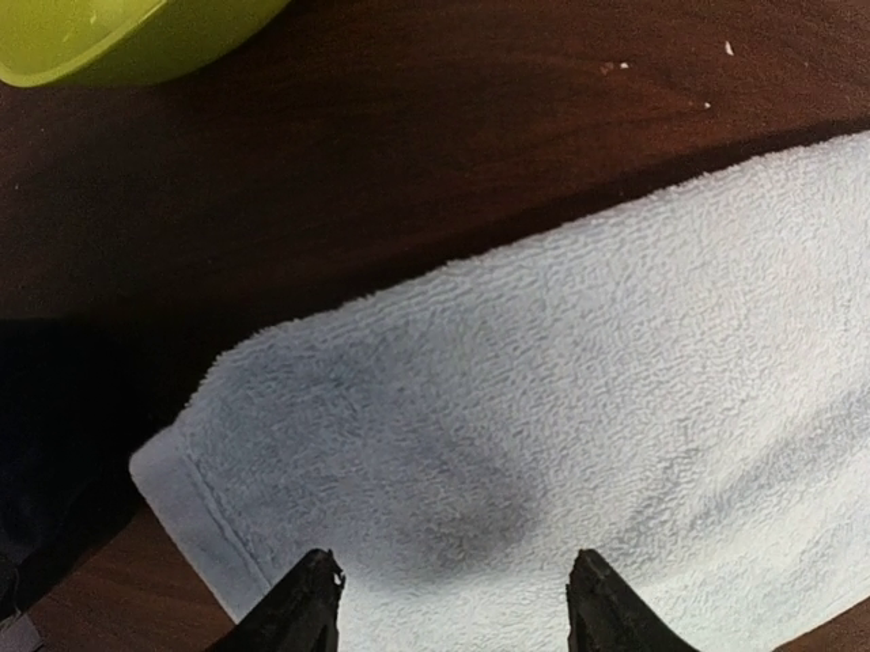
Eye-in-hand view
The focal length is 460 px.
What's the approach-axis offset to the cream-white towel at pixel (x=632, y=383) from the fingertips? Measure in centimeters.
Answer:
2.9
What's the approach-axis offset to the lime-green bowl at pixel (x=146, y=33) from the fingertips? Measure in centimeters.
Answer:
1.6
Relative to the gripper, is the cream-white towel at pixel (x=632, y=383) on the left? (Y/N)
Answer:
N.
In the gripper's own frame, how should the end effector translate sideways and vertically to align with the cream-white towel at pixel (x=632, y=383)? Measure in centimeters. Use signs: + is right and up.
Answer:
(4.4, 3.3)
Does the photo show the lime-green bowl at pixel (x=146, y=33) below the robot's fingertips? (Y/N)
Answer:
N.
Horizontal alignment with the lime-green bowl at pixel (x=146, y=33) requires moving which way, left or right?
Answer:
left
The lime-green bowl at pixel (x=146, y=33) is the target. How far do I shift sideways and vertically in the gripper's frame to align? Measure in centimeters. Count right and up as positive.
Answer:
(-5.9, 11.5)
